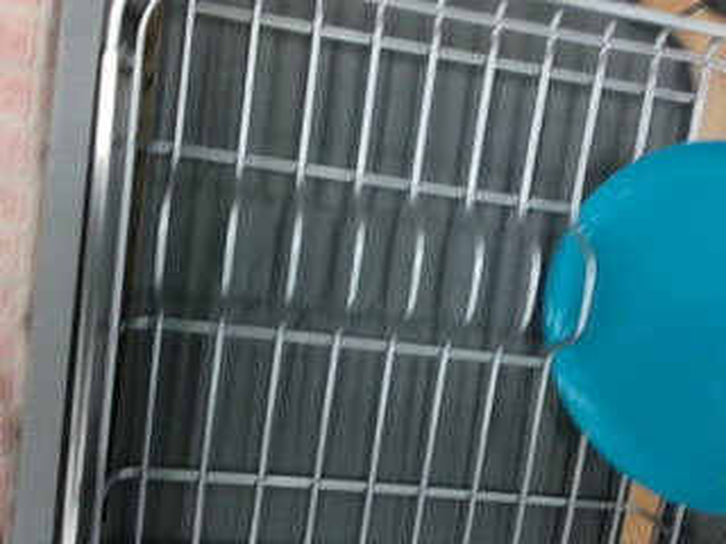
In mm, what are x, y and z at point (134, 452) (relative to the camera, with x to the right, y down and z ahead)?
(-129, 98, 375)

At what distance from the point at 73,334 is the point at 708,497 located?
28.9 centimetres

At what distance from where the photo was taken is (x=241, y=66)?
36.6cm

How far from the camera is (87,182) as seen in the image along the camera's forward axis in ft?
0.909

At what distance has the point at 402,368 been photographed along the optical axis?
1.310 ft

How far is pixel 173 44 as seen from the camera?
0.356m

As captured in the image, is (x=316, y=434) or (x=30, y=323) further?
(x=316, y=434)

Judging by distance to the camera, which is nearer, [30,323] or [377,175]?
[30,323]

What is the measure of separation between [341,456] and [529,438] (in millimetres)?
111

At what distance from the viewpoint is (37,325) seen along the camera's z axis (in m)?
0.280

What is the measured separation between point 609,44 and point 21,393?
0.332 meters

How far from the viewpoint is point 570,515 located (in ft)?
1.359

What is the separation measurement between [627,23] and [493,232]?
140 mm

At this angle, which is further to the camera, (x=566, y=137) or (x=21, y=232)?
(x=566, y=137)

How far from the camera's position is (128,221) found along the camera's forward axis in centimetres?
32.3

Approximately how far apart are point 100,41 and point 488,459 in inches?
11.88

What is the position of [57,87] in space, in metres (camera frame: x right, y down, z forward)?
(-0.122, -0.071, 0.270)

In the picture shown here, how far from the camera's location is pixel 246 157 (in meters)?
0.365

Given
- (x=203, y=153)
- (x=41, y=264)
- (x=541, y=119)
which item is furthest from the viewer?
(x=541, y=119)

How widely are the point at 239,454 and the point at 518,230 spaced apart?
0.203m

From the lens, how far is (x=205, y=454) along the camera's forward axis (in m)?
0.368

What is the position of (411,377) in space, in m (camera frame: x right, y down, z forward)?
(0.021, 0.062, 0.401)

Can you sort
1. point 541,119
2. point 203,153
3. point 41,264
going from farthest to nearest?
point 541,119 → point 203,153 → point 41,264
